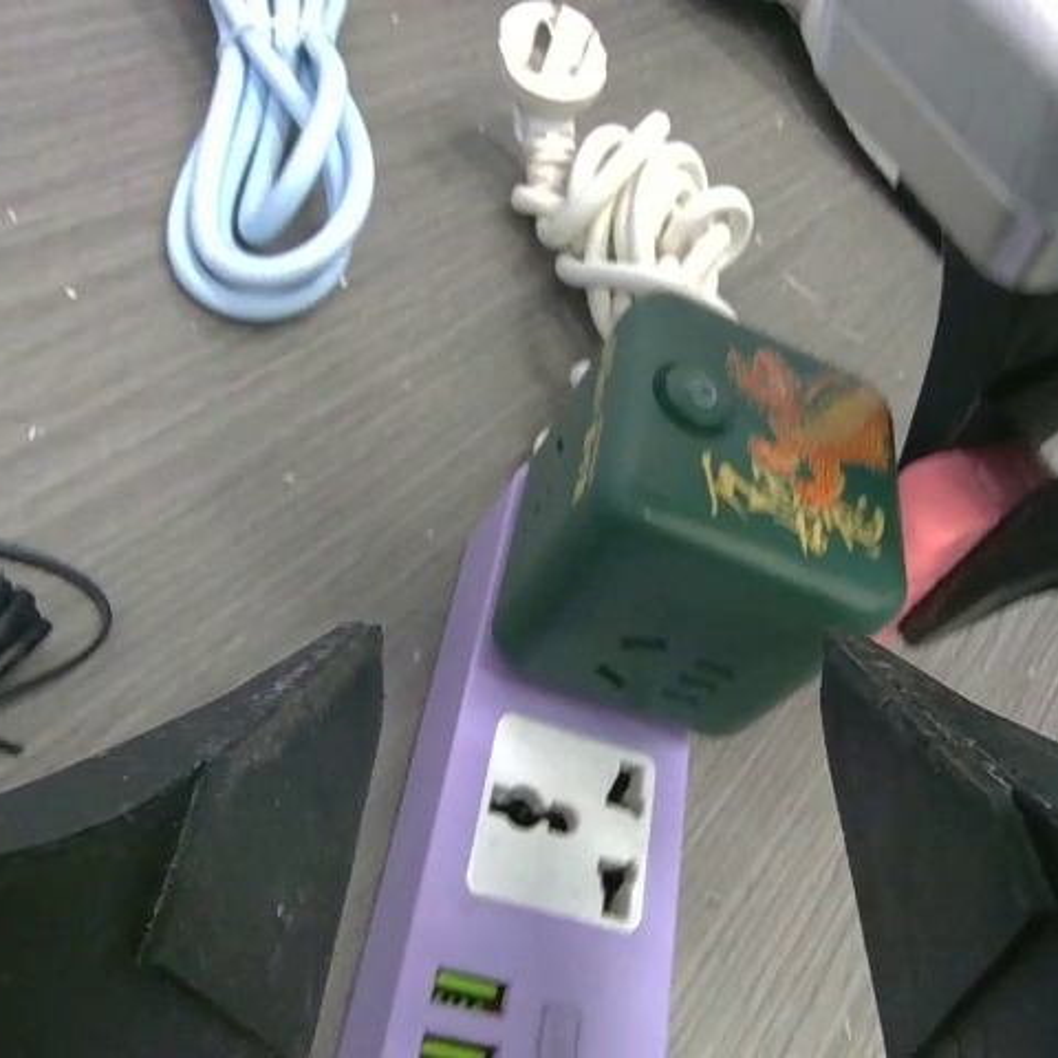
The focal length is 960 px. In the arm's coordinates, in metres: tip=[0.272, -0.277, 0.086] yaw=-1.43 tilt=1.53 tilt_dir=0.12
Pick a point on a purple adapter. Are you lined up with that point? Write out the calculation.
Purple adapter: pixel (516, 968)
Spot straight below the gripper: (600, 648)
Offset right in the picture ≈ 0.002 m
Offset up in the picture ≈ -0.038 m
Picture right, in the arm's axes = (cos(yaw), sin(yaw)) = (cos(-1.43), sin(-1.43)) = (0.140, -0.990)
Picture up, in the arm's axes = (-sin(yaw), cos(yaw)) = (0.990, 0.140)
Move = offset right * picture right + offset up * picture up = 0.002 * (0.140, -0.990) + (-0.038) * (0.990, 0.140) = (-0.037, -0.007) m
New position = tip + move = (0.272, -0.277) + (-0.037, -0.007) = (0.235, -0.284) m
Length of the move = sqrt((-0.037)^2 + (-0.007)^2) = 0.038 m
Lined up (within 0.02 m)? 0.038 >= 0.02, so no
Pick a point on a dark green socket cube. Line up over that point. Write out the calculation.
Dark green socket cube: pixel (704, 552)
Spot straight below the gripper: (600, 648)
Offset right in the picture ≈ 0.011 m
Offset up in the picture ≈ 0.011 m
Picture right, in the arm's axes = (cos(yaw), sin(yaw)) = (cos(-1.43), sin(-1.43)) = (0.140, -0.990)
Picture up, in the arm's axes = (-sin(yaw), cos(yaw)) = (0.990, 0.140)
Move = offset right * picture right + offset up * picture up = 0.011 * (0.140, -0.990) + 0.011 * (0.990, 0.140) = (0.012, -0.009) m
New position = tip + move = (0.272, -0.277) + (0.012, -0.009) = (0.284, -0.286) m
Length of the move = sqrt(0.012^2 + (-0.009)^2) = 0.015 m
Lined up to begin with (within 0.02 m)? 0.015 < 0.02, so yes
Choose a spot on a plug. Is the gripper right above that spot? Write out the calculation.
Plug: pixel (543, 65)
Spot straight below the gripper: (600, 648)
Offset right in the picture ≈ -0.015 m
Offset up in the picture ≈ 0.204 m
Picture right, in the arm's axes = (cos(yaw), sin(yaw)) = (cos(-1.43), sin(-1.43)) = (0.140, -0.990)
Picture up, in the arm's axes = (-sin(yaw), cos(yaw)) = (0.990, 0.140)
Move = offset right * picture right + offset up * picture up = -0.015 * (0.140, -0.990) + 0.204 * (0.990, 0.140) = (0.200, 0.043) m
New position = tip + move = (0.272, -0.277) + (0.200, 0.043) = (0.472, -0.234) m
Length of the move = sqrt(0.200^2 + 0.043^2) = 0.205 m
Lined up (within 0.02 m)? 0.205 >= 0.02, so no
